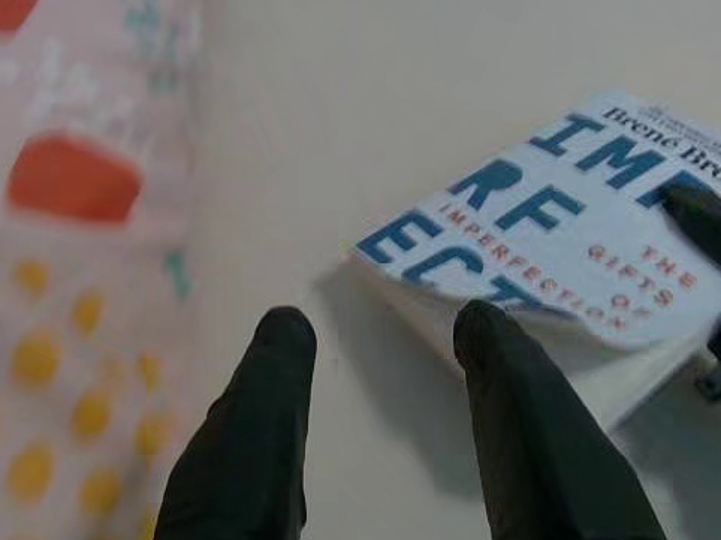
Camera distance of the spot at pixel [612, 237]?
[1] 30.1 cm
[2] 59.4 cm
1
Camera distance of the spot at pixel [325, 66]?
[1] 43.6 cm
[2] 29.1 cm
1
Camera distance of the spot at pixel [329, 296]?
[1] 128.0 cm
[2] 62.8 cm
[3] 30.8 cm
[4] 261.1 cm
3
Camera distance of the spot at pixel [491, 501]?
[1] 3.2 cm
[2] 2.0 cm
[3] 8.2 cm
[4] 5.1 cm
3
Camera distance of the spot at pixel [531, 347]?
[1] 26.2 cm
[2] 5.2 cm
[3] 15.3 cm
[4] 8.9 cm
4
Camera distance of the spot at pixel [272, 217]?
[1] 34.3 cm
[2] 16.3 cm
1
